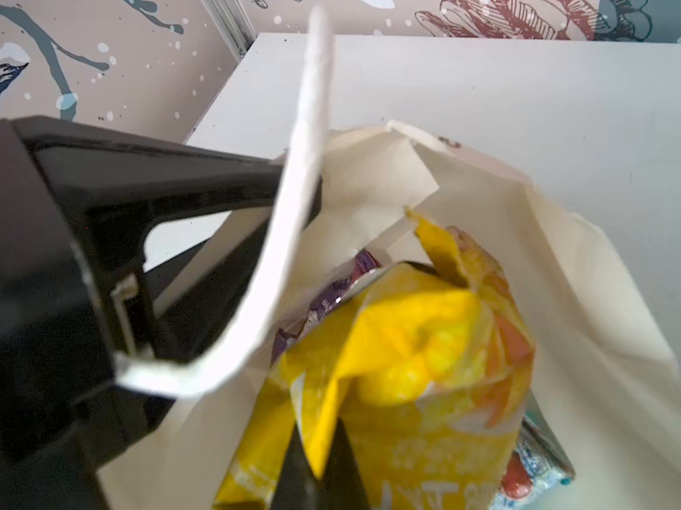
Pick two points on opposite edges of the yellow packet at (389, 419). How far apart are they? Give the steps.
True size: about 5.7 cm
Opposite edges: (268, 376), (505, 461)
Apparent size = sqrt((505 - 268)^2 + (461 - 376)^2) = 252 px
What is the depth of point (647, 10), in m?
0.465
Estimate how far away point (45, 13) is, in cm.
53.6
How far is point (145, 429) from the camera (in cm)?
10.1
